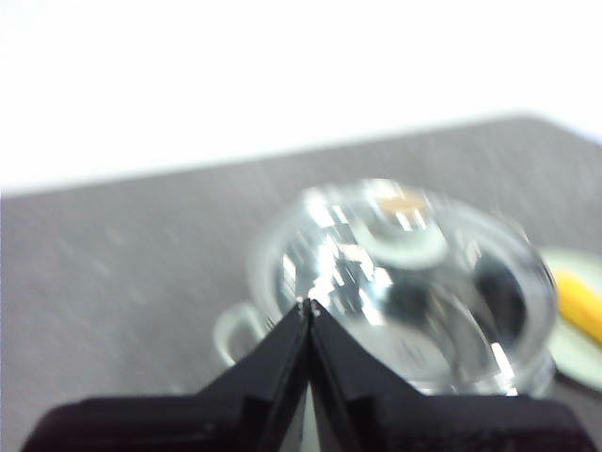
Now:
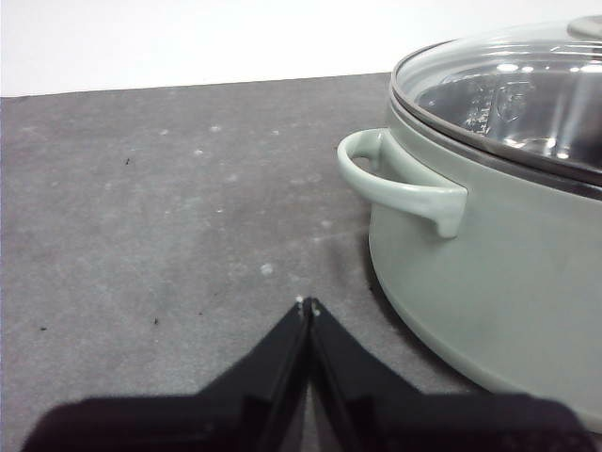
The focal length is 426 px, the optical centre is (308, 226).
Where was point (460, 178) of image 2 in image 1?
hidden
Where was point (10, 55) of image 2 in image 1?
out of view
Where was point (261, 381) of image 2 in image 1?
on the gripper
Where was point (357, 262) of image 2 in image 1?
hidden
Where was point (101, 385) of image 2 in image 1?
out of view
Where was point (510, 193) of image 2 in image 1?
hidden
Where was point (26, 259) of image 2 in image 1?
out of view
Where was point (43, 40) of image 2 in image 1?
out of view
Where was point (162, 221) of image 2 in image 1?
[74, 351]
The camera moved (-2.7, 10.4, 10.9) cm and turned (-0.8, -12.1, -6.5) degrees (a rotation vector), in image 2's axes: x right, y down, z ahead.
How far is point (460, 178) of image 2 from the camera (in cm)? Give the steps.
In image 1: hidden, so can't triangulate
Estimated depth ≈ 17.7 cm
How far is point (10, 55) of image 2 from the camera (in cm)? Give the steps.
In image 1: out of view, so can't triangulate
Estimated depth ≈ 65.8 cm
